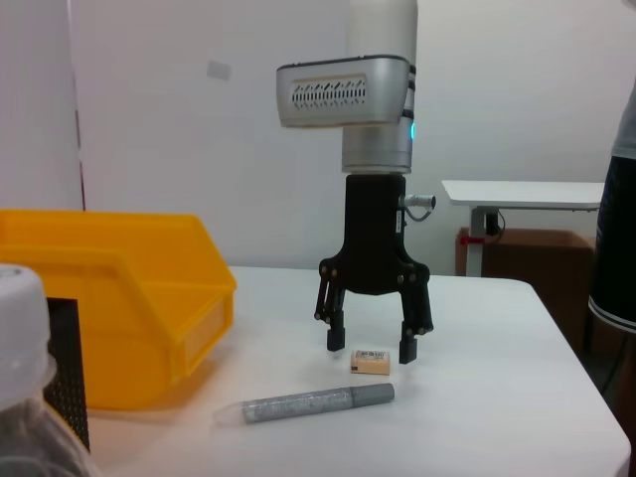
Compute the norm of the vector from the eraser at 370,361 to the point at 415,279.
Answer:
about 8.1 cm
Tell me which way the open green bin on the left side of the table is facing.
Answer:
The bin on the left is yellow-orange rather than green, and its low open front faces right, toward the middle of the table.
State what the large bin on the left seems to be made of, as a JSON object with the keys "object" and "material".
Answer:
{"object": "bin", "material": "plastic"}
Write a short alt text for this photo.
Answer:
A robot arm with a black two-fingered gripper reaches down over a small block on a white table, with a marker-like stick and a plastic bin nearby.
